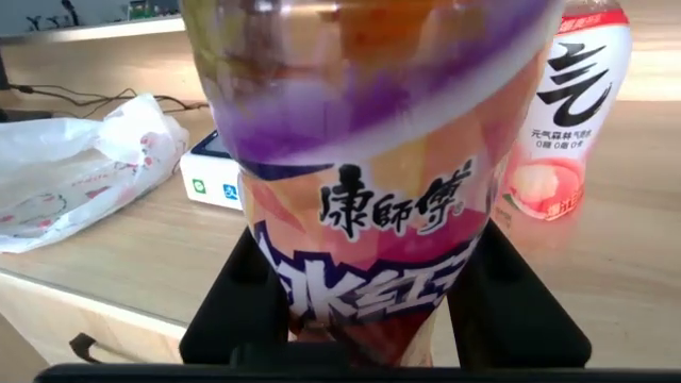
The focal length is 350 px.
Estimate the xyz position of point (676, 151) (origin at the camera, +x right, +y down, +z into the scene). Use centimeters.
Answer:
(38.7, -5.2, 39.3)

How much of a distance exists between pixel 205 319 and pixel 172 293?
0.261 metres

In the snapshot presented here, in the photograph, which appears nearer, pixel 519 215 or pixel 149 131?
pixel 519 215

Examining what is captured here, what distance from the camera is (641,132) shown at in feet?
1.428

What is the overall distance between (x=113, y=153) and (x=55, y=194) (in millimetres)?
110

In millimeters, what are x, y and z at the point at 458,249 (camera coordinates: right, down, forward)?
(26, 12, 75)

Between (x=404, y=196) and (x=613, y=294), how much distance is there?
0.278 m

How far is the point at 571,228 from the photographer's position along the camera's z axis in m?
0.312

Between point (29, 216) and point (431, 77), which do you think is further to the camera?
point (29, 216)

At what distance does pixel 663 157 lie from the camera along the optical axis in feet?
1.265

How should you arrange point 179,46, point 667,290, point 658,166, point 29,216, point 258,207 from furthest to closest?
point 179,46 → point 29,216 → point 658,166 → point 667,290 → point 258,207

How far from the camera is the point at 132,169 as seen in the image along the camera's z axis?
0.525 meters

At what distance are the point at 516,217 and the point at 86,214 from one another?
0.427 meters

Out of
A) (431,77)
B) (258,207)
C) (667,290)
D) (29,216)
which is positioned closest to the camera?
(431,77)

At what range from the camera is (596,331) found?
23.0 centimetres

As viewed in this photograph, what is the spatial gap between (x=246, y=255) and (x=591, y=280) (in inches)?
11.09

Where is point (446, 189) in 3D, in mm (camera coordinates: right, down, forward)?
(20, -1, 63)

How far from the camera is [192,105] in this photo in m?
0.784

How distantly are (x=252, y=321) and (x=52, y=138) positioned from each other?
2.126 ft

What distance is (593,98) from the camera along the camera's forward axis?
0.714ft

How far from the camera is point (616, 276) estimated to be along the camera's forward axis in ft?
0.868

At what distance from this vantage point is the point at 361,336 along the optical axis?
85mm

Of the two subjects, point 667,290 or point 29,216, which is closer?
point 667,290
